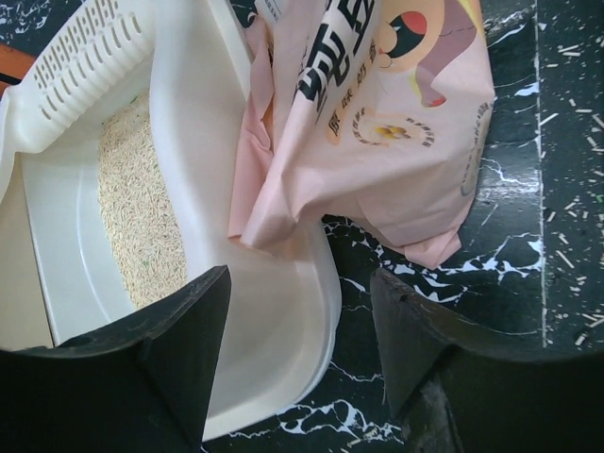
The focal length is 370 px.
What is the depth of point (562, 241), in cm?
23.4
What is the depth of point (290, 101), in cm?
19.0
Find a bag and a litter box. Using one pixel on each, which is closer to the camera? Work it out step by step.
Bag: pixel (368, 115), depth ≈ 17.3 cm
Litter box: pixel (193, 68), depth ≈ 20.4 cm
Depths: 17.3 < 20.4
Closer to the camera: bag
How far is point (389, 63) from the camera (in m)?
0.192
